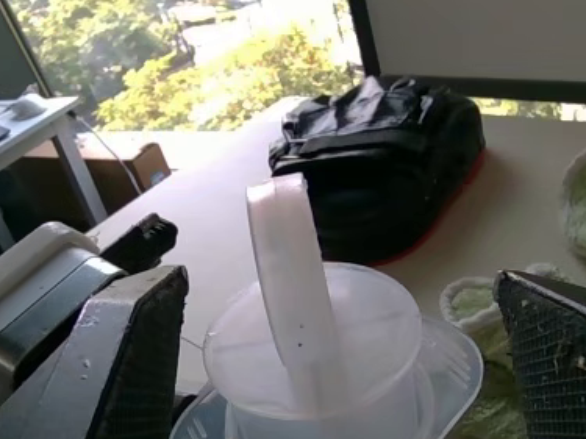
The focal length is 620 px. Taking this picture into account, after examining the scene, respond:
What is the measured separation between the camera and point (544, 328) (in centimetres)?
8.8

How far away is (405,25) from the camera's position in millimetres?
823

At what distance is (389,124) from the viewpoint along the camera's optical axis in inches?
20.94

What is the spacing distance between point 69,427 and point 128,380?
0.011 meters

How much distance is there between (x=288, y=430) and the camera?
9.8 centimetres

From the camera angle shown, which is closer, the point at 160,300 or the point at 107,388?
the point at 107,388

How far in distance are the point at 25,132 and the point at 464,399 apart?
123.1 cm

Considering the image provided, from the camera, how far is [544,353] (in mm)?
88

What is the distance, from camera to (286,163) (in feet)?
1.728

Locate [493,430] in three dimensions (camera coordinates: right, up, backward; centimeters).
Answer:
(10.5, -11.2, -32.9)

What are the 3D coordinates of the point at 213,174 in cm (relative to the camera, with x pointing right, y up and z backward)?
(-10.3, 5.6, -78.3)

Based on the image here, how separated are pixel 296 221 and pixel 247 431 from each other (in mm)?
38

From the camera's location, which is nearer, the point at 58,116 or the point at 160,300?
the point at 160,300

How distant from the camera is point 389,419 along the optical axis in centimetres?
9.8

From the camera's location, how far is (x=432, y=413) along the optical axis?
4.14 inches

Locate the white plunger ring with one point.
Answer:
[286,275]

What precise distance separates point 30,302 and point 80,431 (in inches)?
3.72

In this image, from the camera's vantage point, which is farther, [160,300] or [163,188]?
[163,188]
